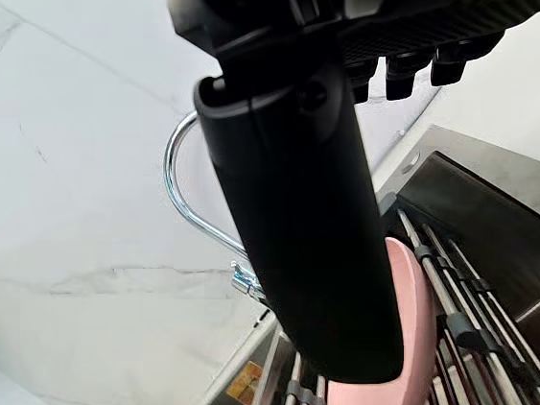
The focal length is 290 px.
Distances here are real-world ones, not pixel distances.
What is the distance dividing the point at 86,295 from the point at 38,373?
237 mm

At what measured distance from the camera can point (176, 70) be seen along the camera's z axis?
473mm

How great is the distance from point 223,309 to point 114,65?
47.6 cm

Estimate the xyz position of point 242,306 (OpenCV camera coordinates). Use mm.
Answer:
(-54, 203, 570)

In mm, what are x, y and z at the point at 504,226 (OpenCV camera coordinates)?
(123, 12, 150)

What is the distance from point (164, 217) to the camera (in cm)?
53.5

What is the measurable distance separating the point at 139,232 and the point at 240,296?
0.225 meters

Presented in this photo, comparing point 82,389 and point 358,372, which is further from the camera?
point 82,389

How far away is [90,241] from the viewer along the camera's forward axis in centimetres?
55.1

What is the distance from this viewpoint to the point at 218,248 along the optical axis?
545 millimetres

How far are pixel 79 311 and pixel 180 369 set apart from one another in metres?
0.237

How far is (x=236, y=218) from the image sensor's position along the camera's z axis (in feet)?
0.189

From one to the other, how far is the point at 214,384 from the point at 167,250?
0.937 ft

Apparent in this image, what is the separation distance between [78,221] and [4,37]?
1.068ft

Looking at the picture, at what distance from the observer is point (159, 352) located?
603 millimetres

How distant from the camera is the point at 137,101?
1.597 ft

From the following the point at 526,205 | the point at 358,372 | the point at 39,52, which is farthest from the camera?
the point at 39,52

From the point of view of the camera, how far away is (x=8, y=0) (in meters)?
0.450

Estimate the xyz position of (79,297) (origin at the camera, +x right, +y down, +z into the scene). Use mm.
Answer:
(-378, 189, 581)

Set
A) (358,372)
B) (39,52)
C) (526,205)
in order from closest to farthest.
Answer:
1. (358,372)
2. (526,205)
3. (39,52)

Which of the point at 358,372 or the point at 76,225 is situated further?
the point at 76,225

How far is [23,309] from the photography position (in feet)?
1.946

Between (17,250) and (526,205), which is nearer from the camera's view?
(526,205)
